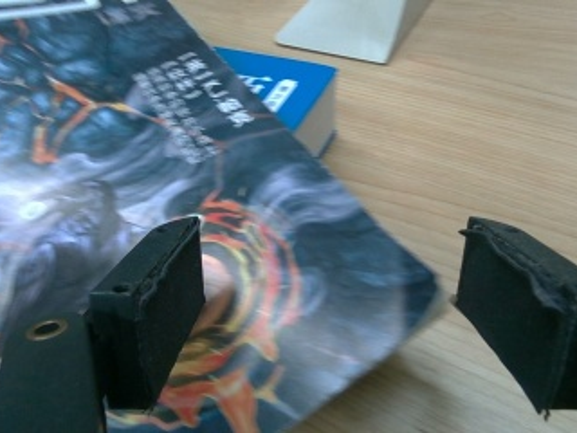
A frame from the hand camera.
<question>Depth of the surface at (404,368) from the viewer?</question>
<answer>13.5 centimeters or so.</answer>
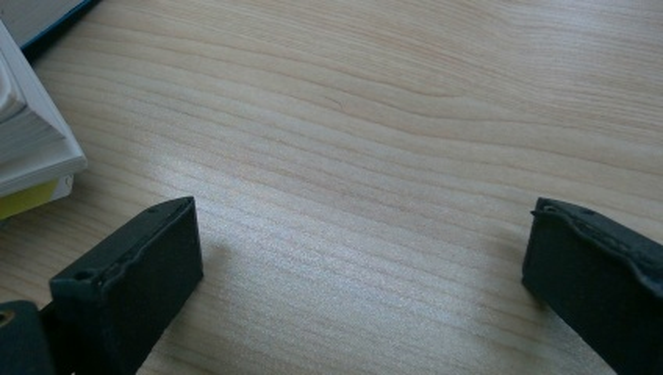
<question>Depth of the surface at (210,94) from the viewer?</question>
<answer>12.6 centimeters or so.</answer>
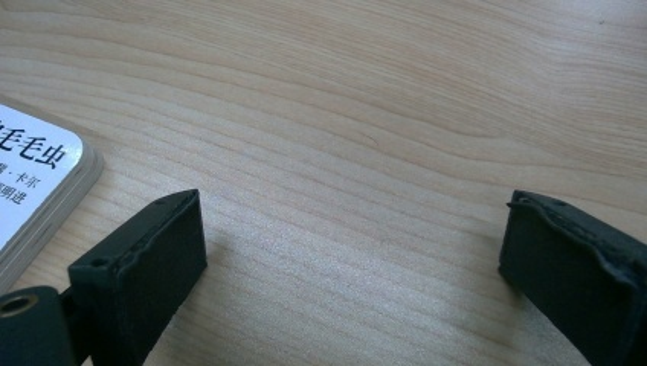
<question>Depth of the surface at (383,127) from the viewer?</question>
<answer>12.0 centimeters or so.</answer>
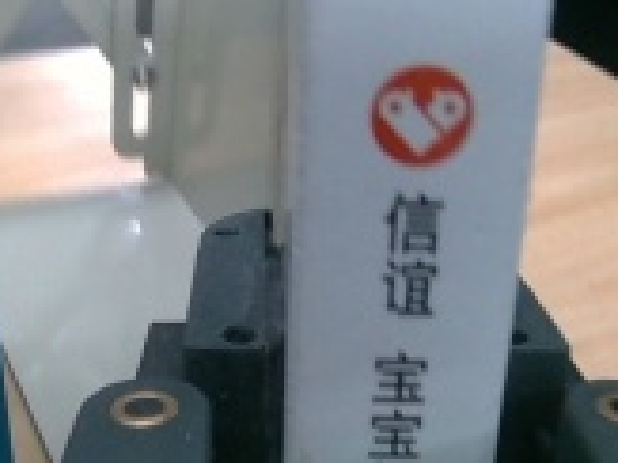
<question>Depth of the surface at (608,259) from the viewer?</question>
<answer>34.0 centimeters or so.</answer>
